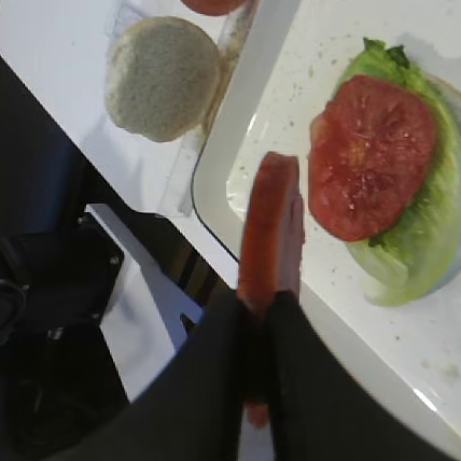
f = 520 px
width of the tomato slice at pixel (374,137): 6.5 cm
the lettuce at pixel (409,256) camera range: 25.6 cm
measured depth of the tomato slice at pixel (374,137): 25.1 cm
